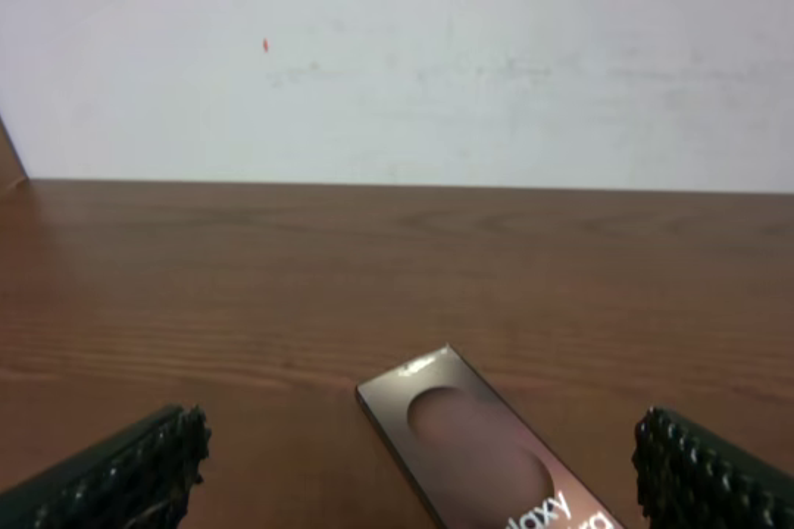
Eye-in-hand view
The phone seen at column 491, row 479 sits 0.256 m from the camera.
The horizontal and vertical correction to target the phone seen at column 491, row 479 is 0.038 m right and 0.144 m down.
